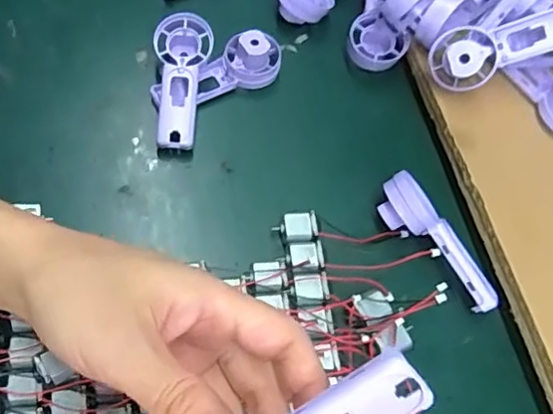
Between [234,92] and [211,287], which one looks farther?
[234,92]

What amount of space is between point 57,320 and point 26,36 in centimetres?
26.8

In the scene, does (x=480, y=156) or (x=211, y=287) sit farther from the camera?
(x=480, y=156)

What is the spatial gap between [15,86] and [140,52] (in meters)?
0.093

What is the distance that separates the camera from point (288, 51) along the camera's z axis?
0.421 m

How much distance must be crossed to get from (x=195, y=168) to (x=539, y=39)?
231mm

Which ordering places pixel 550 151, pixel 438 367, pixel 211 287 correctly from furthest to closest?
pixel 550 151, pixel 438 367, pixel 211 287

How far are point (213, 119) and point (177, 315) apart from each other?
19.9cm

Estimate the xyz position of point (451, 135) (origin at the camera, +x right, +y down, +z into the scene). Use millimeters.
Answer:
(108, -46, 387)

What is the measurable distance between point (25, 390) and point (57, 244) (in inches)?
4.16

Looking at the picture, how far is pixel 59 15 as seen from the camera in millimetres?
402

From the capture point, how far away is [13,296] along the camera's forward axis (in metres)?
0.230

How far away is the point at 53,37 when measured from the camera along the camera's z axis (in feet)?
1.291

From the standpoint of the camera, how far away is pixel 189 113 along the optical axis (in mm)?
368

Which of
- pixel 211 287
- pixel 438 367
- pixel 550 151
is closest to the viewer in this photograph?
pixel 211 287

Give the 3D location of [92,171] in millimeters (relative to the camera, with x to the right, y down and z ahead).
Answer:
(-123, -24, 358)

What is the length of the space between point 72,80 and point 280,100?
0.493 ft

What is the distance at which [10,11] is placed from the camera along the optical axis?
1.280 feet

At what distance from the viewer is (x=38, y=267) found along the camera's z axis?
22.1cm

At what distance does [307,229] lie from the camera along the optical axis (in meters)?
0.355

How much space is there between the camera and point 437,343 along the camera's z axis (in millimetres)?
358

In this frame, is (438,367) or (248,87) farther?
(248,87)

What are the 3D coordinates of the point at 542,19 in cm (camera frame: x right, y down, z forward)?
(15.9, -11.6, 38.2)
